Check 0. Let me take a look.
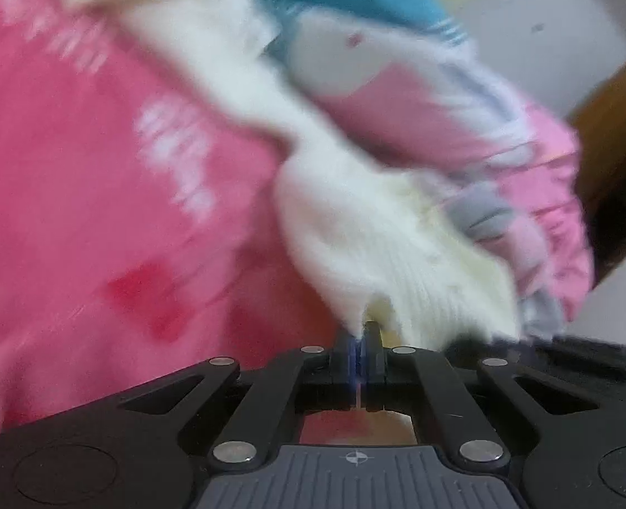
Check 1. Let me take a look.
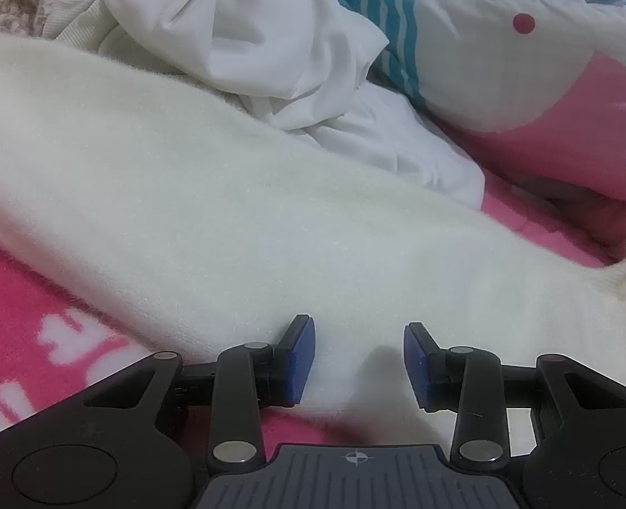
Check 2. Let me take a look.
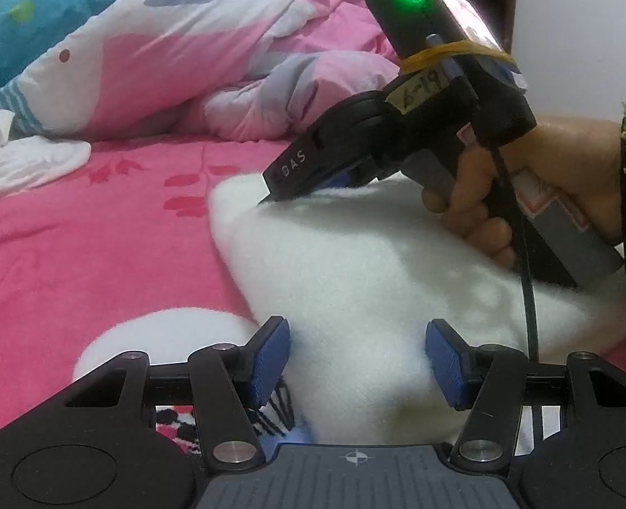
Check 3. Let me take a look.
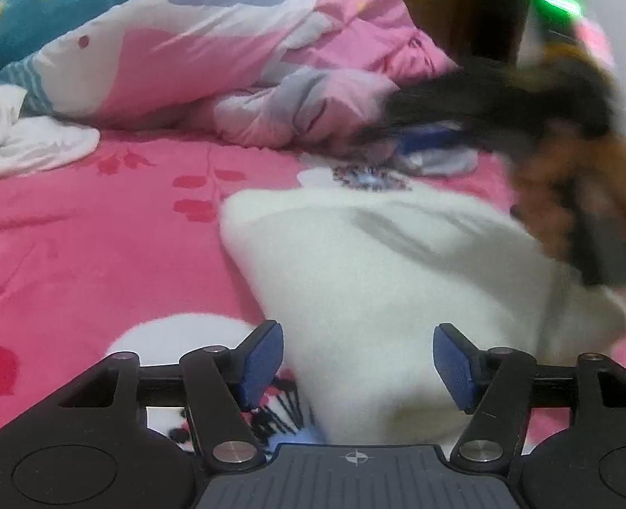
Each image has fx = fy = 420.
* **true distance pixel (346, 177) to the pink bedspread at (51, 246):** 44.4 cm
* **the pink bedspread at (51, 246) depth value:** 29.3 cm
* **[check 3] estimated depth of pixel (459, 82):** 21.2 cm
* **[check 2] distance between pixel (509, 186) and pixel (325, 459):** 15.5 cm
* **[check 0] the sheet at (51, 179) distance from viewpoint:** 17.0 cm
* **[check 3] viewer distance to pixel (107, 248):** 31.0 cm
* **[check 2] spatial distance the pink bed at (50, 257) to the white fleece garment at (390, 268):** 25.4 cm
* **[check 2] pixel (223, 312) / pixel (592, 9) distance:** 196.0 cm
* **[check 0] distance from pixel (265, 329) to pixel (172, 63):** 29.3 cm
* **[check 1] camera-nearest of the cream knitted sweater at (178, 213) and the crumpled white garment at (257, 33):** the cream knitted sweater
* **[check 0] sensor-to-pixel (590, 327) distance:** 184.0 cm
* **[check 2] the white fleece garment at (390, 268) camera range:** 18.3 cm
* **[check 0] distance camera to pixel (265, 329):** 21.6 cm
